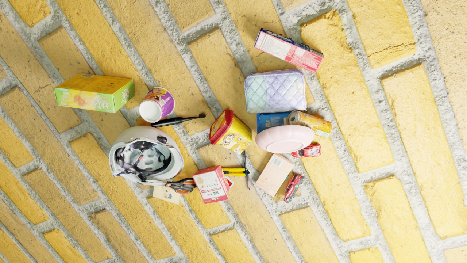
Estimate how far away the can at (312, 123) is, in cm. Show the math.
Edges: (288, 115), (331, 131)
Real size ≈ 14.7 cm
Apparent size = √((331 - 288)² + (131 - 115)²) = 46 px
Focal length ≈ 330 px
Distance = focal length · real size / apparent size = 330 · 14.7 / 46 = 105.5 cm
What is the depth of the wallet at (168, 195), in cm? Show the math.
Edges: (153, 189), (180, 198)
Real size ≈ 11.6 cm
Apparent size = √((180 - 153)² + (198 - 189)²) = 28 px
Distance = focal length · real size / apparent size = 330 · 11.6 / 28 = 136.7 cm
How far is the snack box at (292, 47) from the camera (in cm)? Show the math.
Edges: (256, 37), (320, 63)
Real size ≈ 20.9 cm
Apparent size = √((320 - 256)² + (63 - 37)²) = 69 px
Distance = focal length · real size / apparent size = 330 · 20.9 / 69 = 100.0 cm
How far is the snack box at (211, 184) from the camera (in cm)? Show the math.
Edges: (205, 168), (220, 201)
Real size ≈ 13.6 cm
Apparent size = √((220 - 205)² + (201 - 168)²) = 36 px
Distance = focal length · real size / apparent size = 330 · 13.6 / 36 = 124.7 cm
